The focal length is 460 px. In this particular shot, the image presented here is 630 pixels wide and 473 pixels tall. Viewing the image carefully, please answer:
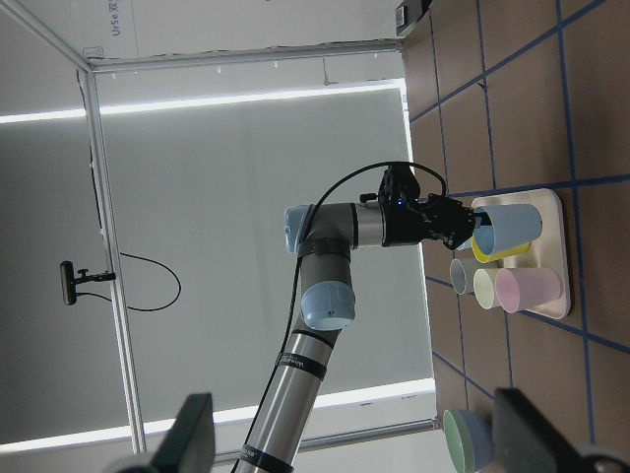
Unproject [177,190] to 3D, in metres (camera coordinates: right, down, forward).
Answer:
(-0.590, -0.201, 1.947)

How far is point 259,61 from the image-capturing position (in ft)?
4.462

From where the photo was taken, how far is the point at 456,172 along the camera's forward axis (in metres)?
1.104

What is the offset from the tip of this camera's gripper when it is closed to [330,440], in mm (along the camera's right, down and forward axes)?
(34, 611, 1346)

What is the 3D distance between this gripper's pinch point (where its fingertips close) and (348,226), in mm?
507

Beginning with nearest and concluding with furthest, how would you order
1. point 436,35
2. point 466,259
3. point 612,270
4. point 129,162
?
1. point 612,270
2. point 466,259
3. point 436,35
4. point 129,162

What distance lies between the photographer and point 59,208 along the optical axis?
1.995 metres

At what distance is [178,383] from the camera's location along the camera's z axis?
190.8cm

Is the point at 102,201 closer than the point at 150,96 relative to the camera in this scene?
Yes

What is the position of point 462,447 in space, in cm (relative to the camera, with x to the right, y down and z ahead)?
(33.2, 47.7, 103.7)

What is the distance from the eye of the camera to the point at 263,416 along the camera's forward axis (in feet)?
1.845

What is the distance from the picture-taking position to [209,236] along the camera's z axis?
77.18 inches

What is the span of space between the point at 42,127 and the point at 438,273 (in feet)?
5.829

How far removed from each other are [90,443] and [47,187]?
3.724 ft

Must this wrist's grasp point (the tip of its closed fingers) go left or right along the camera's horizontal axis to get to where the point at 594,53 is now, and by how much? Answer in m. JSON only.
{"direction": "right", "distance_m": 0.368}

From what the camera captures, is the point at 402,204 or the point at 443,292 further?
the point at 443,292

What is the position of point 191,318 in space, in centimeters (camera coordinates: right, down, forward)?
(-52.5, 34.0, 192.6)

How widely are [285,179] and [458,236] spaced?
1.337 m

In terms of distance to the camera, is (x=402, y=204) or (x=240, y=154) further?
(x=240, y=154)

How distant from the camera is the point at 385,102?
2013mm

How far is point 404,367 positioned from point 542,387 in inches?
49.71

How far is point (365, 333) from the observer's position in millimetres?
2097

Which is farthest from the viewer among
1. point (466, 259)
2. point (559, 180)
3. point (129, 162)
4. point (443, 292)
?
point (129, 162)

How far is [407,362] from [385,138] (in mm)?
1015

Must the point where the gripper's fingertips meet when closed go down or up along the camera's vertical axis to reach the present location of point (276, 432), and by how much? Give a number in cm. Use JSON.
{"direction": "down", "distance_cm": 17.5}

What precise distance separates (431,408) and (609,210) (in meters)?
1.230

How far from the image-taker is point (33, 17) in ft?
3.114
